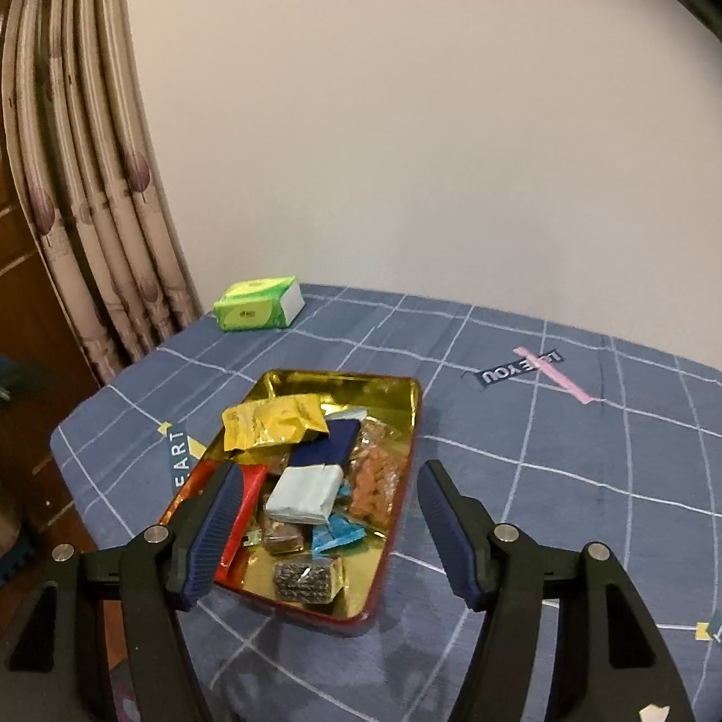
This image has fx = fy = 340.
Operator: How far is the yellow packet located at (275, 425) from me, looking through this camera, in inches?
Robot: 11 inches
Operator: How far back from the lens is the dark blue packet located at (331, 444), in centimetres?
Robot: 29 centimetres
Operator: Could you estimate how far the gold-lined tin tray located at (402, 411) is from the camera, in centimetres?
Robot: 36 centimetres
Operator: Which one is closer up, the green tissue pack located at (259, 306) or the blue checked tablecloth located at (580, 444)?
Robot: The blue checked tablecloth
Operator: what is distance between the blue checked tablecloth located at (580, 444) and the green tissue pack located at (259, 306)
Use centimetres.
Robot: 50 centimetres
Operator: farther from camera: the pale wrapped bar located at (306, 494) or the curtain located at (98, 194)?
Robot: The curtain
